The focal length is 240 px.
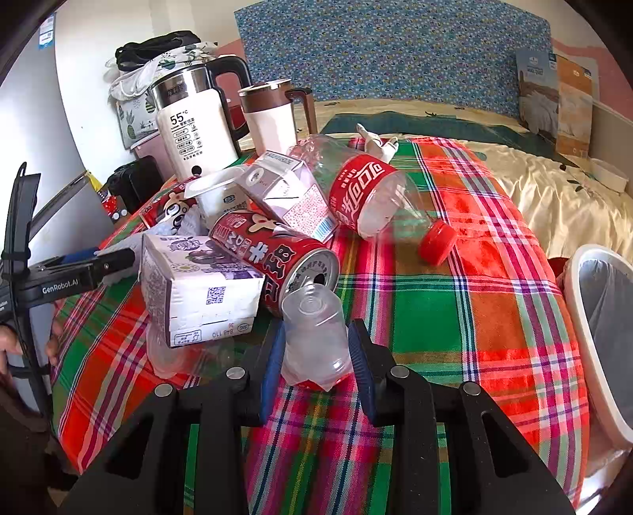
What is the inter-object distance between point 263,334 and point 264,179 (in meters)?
0.098

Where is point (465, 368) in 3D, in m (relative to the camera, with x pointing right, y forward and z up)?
(0.084, 0.107, -0.056)

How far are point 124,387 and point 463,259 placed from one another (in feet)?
0.899

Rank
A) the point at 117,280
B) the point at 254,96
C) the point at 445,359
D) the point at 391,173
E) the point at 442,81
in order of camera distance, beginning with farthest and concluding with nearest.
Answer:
the point at 442,81, the point at 254,96, the point at 117,280, the point at 391,173, the point at 445,359

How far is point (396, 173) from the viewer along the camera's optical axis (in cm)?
15.7

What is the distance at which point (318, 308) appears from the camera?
121 mm

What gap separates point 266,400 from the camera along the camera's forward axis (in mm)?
69

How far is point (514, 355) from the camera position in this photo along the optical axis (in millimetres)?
102

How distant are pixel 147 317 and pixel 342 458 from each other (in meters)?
0.183

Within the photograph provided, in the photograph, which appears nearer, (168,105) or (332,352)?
(332,352)

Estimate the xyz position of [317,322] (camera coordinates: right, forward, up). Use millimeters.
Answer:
(1, 116, -27)

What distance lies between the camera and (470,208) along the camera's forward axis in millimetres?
205

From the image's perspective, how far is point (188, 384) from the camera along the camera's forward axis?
0.404 feet

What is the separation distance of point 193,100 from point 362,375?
453mm

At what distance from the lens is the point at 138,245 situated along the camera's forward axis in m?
0.192

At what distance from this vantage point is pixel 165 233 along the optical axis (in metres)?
0.207

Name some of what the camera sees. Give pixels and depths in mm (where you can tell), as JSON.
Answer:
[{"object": "red can", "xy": [276, 254], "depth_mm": 126}, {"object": "white trash bin", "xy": [601, 336]}, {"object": "plaid tablecloth", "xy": [435, 317], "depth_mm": 135}, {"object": "clear plastic cup", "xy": [316, 340]}, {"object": "cola bottle", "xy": [375, 197], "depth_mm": 156}, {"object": "purple-white carton", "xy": [198, 292], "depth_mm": 96}]

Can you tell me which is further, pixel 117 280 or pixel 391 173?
pixel 117 280
